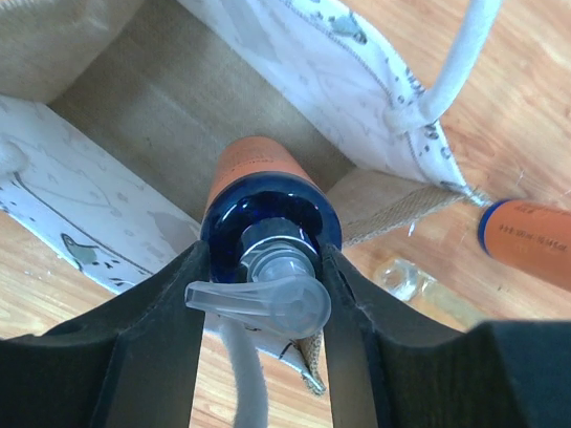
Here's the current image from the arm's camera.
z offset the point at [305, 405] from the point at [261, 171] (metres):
0.20
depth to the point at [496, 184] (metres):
0.35
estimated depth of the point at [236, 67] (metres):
0.30
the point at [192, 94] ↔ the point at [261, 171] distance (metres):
0.17
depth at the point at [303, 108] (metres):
0.30
